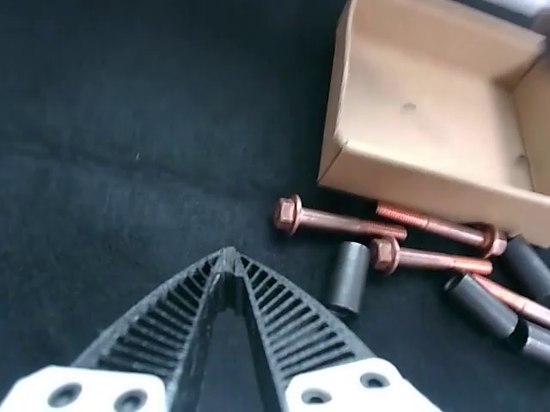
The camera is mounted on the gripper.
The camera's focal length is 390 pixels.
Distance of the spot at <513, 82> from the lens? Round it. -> 31 centimeters
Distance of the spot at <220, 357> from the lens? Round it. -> 16 centimeters
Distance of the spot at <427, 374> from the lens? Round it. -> 18 centimeters
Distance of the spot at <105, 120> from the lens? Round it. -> 20 centimeters
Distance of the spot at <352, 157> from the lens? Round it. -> 18 centimeters
